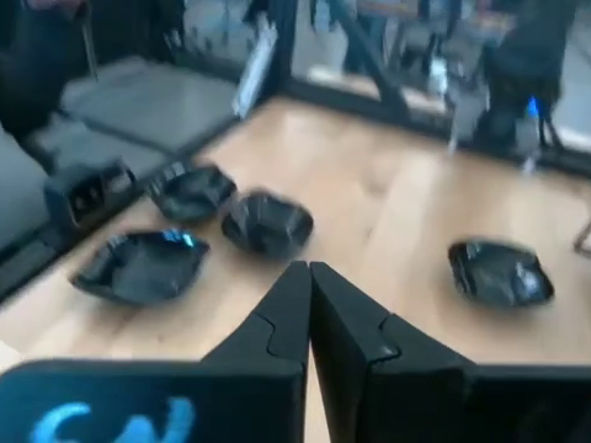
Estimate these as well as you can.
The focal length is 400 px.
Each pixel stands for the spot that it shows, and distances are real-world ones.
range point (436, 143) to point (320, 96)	7.9 inches
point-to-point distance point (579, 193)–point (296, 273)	23.6 inches
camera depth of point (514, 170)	23.2 inches
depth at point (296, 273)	3.8 inches
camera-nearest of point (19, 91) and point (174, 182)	Point (174, 182)
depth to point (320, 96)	26.6 inches
